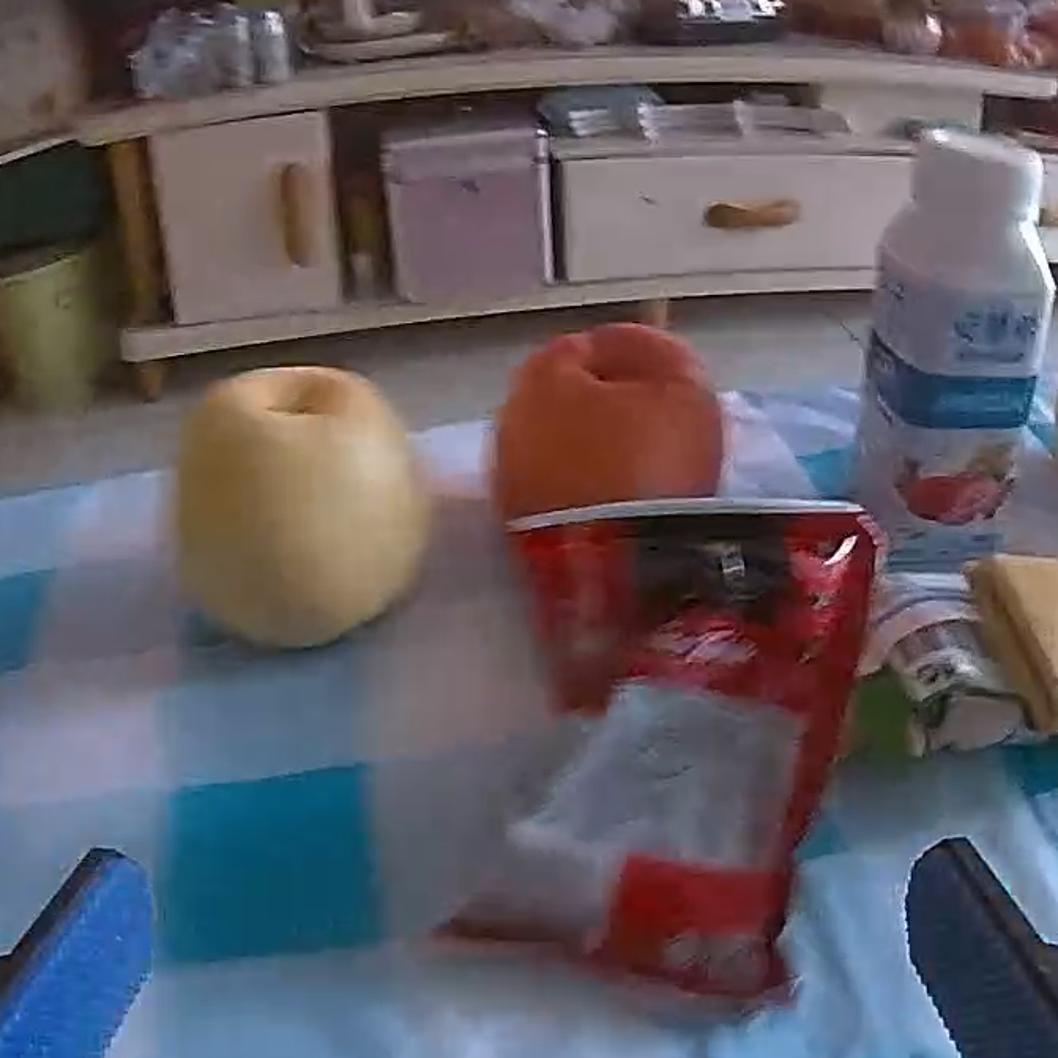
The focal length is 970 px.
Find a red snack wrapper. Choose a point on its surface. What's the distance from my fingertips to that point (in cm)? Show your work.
Where the fingertips would meet: at (535, 843), depth ≈ 13.1 cm
Red snack wrapper: at (702, 631), depth ≈ 20.1 cm
Ahead = object depth - fingertip depth = 20.1 - 13.1 = 7.0 cm
Right of the fingertips ≈ 3.5 cm
Down from the fingertips ≈ -2.6 cm
Total distance = √(ahead² + right² + down²) = √(7.0² + 3.5² + (-2.6)²) = 8.2 cm
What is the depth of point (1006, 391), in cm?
26.7
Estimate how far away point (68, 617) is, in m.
0.30
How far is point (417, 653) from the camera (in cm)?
28.2
